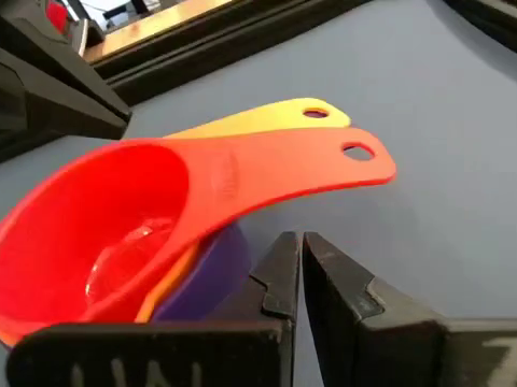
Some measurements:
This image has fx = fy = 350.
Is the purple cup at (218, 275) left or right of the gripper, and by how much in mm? 27 mm to the left
